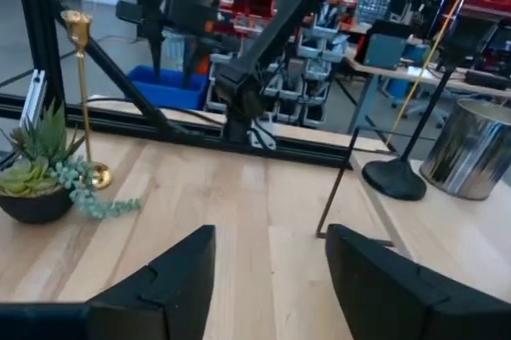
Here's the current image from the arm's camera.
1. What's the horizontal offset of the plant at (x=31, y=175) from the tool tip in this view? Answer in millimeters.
Left 261 millimeters.
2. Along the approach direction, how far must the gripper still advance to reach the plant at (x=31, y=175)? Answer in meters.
Approx. 0.271 meters.
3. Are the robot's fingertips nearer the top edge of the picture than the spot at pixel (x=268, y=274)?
Yes.
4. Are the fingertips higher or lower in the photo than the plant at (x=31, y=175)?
Lower.
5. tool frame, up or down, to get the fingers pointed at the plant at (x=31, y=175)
Down.
